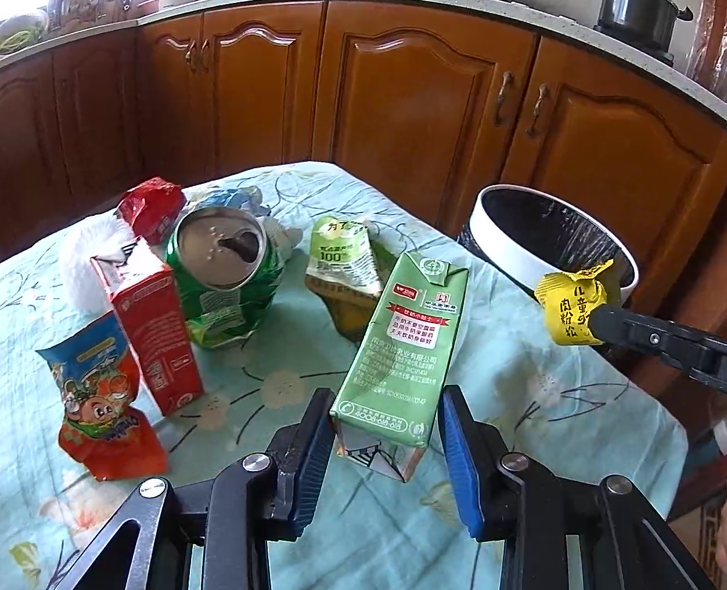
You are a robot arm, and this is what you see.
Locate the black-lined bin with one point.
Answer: (517,249)
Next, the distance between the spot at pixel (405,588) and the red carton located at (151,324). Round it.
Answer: About 16 centimeters.
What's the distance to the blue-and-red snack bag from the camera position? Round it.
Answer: About 14 centimeters.
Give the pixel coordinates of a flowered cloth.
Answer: (343,562)
